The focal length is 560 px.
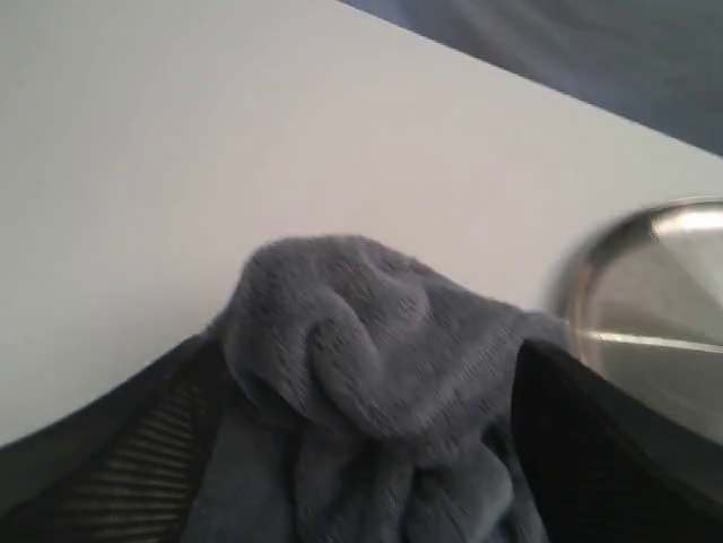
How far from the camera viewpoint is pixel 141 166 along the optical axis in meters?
0.496

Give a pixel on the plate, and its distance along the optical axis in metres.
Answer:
(655, 294), 0.383 metres

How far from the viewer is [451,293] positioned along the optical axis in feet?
0.846

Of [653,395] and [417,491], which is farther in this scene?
[653,395]

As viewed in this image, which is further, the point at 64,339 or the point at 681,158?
the point at 681,158

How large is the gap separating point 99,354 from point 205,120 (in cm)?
24.1

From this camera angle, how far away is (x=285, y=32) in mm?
607

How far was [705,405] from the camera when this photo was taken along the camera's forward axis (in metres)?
0.338

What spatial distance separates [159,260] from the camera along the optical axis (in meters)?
0.432

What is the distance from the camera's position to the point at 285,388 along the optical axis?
0.719ft

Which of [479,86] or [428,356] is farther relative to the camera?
[479,86]

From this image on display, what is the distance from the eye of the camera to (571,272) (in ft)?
1.288

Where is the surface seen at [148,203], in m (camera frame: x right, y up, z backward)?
(-0.178, 0.038, -0.469)

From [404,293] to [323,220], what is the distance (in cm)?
21.0

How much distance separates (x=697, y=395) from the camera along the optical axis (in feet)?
1.123

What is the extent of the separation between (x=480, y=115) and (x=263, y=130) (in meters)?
0.199

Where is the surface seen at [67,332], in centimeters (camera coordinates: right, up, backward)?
(-20.9, -5.9, -40.1)

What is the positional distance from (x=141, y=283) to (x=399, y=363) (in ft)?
0.874
